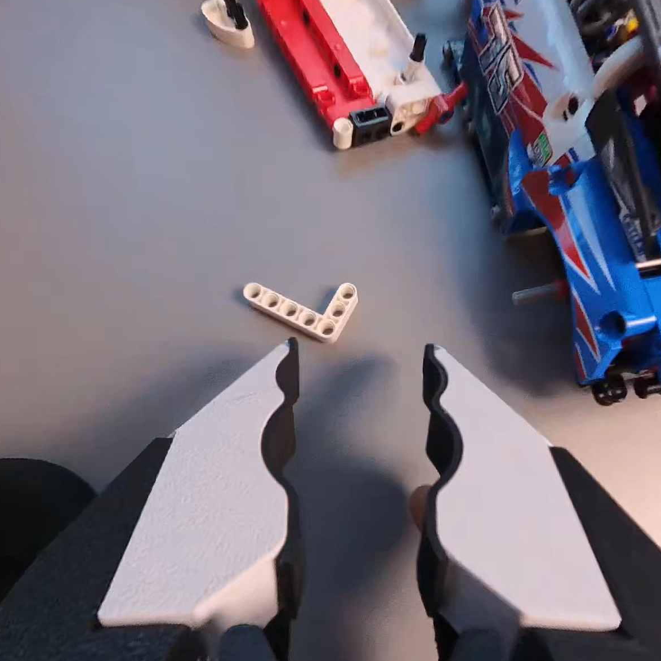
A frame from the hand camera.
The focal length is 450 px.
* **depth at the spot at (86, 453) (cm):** 17.3
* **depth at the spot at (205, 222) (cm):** 20.0
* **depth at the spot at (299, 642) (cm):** 14.2
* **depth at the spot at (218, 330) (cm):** 18.3
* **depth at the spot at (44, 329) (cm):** 19.2
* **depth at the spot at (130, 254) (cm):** 19.9
